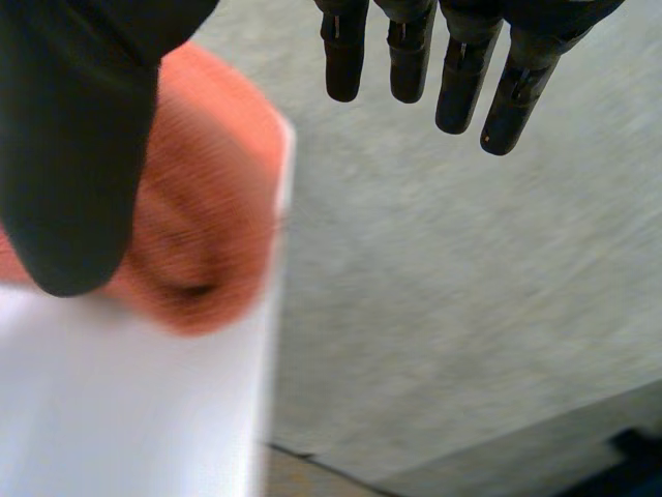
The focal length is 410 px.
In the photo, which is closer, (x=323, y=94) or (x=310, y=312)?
(x=323, y=94)

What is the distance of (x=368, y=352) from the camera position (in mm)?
802

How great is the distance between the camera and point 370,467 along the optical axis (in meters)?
1.052

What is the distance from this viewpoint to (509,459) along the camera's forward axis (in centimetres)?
104.5

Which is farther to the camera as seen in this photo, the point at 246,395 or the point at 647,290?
the point at 647,290

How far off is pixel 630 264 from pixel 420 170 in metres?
0.427

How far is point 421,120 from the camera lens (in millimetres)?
547

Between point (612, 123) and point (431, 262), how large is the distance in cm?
32.0

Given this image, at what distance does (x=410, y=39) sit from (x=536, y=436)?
1.113 m

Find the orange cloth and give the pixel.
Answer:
[212,216]

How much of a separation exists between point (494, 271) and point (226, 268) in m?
0.652

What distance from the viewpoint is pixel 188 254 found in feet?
0.421

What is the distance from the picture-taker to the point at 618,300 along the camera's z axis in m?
0.741

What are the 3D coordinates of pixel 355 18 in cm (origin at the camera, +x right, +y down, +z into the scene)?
(0.9, -7.7, 13.7)

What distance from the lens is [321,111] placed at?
53.7cm

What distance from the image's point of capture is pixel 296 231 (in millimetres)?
641

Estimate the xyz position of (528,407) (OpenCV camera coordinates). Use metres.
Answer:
(0.456, 0.369, 0.919)
